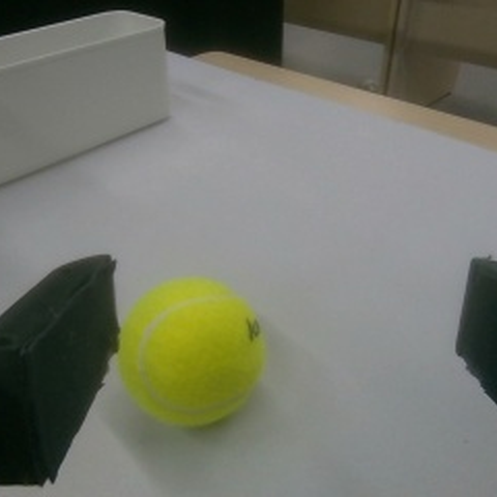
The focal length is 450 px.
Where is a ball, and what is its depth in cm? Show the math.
Location: (193, 351)
Edge pixels: (191, 278), (191, 425)
Size in pixels = 425 - 278 = 147 px
True size ≈ 6.3 cm
Depth = focal length × true size / size in pixels = 450 × 6.3 / 147 = 19.3 cm
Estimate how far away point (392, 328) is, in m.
0.260
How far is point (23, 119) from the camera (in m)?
0.377
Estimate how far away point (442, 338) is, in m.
0.253
